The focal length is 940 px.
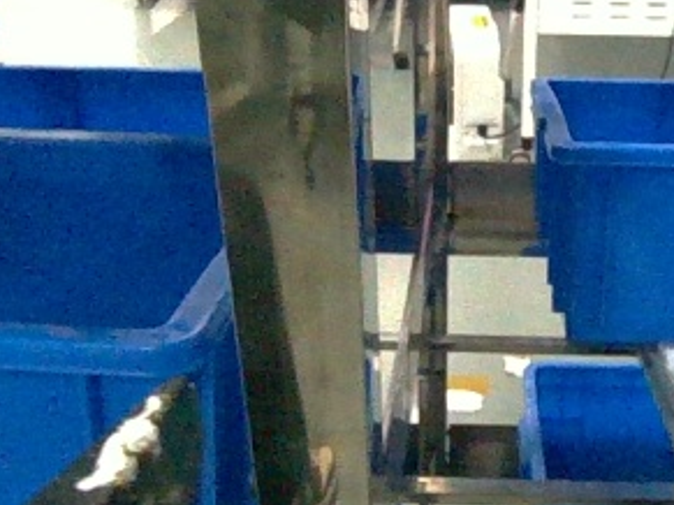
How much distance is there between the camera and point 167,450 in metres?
0.095

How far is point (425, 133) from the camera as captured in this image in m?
0.971

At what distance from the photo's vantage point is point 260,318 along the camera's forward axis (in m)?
0.268

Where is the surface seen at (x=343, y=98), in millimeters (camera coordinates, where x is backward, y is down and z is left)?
(-231, -38, -2)

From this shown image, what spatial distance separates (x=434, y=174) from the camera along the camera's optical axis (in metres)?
1.033

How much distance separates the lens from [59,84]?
1.085 metres

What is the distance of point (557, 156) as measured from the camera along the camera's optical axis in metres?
0.707

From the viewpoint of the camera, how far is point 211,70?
0.753 ft

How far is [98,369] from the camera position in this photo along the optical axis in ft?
1.291

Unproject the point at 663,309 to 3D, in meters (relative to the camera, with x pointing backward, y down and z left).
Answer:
(-0.747, 0.047, -0.266)

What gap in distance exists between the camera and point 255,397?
0.930 ft
